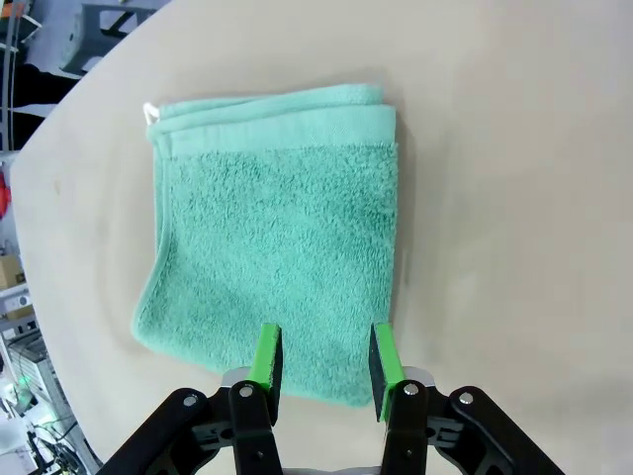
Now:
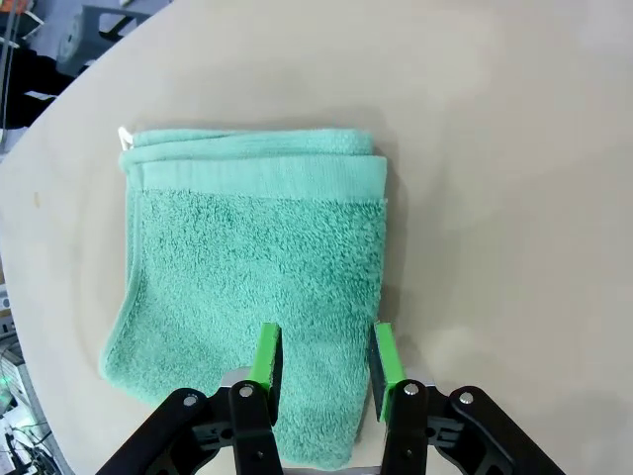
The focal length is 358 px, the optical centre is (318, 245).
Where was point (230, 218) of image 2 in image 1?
[258, 171]
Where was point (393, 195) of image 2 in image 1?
[402, 142]
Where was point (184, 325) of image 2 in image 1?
[215, 278]
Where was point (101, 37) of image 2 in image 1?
[102, 34]
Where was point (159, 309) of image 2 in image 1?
[190, 266]
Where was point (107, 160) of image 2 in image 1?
[130, 138]
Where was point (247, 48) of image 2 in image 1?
[263, 25]
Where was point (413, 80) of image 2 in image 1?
[413, 43]
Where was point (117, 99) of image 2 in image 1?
[138, 81]
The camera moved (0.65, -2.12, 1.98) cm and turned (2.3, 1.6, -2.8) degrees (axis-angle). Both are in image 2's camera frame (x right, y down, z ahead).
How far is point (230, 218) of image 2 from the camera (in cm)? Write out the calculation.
In image 1: (258, 171)
Lens distortion: small
Corrected for the turn = (258, 171) rotated by (-2.3, -1.6, 2.8) degrees = (252, 182)
Shift in y = 182 - 218 = -36 px
Pixels from centre = 182 - 245 = -63 px
Depth = (focal length · move down - pixels from centre · move ahead) / shift = (358 · (-2.12) - (-63) · 1.98) / (-36) = (-758.96 - (-124.74)) / (-36) = -634.22 / (-36) = 17.6 cm
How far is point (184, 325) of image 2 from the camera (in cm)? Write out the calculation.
In image 1: (215, 278)
Lens distortion: too large to triangulate
Depth by eye ≈ 19.0 cm
